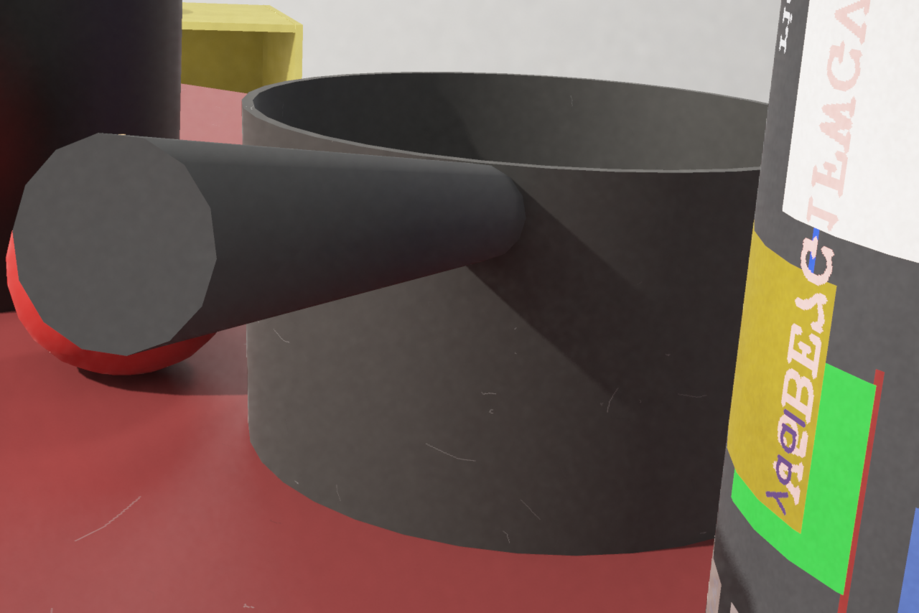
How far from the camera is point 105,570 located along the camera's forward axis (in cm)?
29.7

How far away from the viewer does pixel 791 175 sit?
0.145 m

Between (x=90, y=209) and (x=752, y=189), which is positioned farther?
(x=752, y=189)

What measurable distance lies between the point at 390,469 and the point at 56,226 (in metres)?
0.197

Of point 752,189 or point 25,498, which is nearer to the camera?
point 752,189

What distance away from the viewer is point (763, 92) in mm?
3545

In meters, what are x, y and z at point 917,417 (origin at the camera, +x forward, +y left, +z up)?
(0.130, -0.046, -0.011)

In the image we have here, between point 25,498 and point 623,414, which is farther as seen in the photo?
point 25,498

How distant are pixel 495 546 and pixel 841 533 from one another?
0.183m

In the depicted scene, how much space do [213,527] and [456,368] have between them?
2.89 inches

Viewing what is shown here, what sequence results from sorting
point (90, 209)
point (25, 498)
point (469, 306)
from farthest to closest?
point (25, 498), point (469, 306), point (90, 209)

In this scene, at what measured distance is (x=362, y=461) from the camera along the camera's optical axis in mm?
323

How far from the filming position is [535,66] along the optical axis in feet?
10.970

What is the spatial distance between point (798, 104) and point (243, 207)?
61 millimetres

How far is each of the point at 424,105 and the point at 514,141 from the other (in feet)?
0.113

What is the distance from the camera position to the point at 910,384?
130mm

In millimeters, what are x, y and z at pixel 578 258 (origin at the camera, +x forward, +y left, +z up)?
(293, -27, 11)

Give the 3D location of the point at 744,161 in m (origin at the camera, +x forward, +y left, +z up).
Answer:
(0.417, -0.091, 0.046)

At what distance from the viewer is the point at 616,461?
12.22 inches

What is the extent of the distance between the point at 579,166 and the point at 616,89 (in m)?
0.029

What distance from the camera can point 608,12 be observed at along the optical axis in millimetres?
3355

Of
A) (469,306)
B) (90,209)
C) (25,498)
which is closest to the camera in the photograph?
(90,209)

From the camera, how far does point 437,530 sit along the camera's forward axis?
1.046 ft
